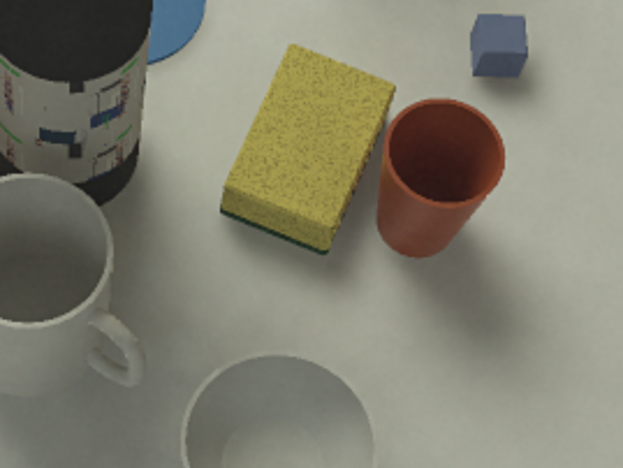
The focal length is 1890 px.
Camera-to-cube at x=499, y=45 range? Roughly is fine. Tell me briefly. The cube at x=499, y=45 is at a depth of 1.16 meters.
Give me the range from the camera to the sponge at x=306, y=149. Roughly is fine. Tell me briefly. The sponge at x=306, y=149 is at a depth of 1.10 meters.
How far is the sponge at x=306, y=149 to the cube at x=499, y=45? Roughly is fine. Use a full sentence. The actual distance between the sponge at x=306, y=149 and the cube at x=499, y=45 is close to 0.14 meters.
Checking: how far is the spot at x=346, y=130 from my camera right now? Roughly is fine. Answer in a sentence. The camera's distance to the spot at x=346, y=130 comes out to 1.11 meters.
What's the z-distance of the bottle at x=68, y=3 from the camera? Roughly is fine. Use a full sentence. In this image, the depth of the bottle at x=68, y=3 is roughly 0.90 meters.
What is the direct line distance between the bottle at x=68, y=3 and the spot at x=59, y=144? Roughly is fine. Use a full sentence. In the real scene, the bottle at x=68, y=3 and the spot at x=59, y=144 are separated by 0.14 meters, point to point.
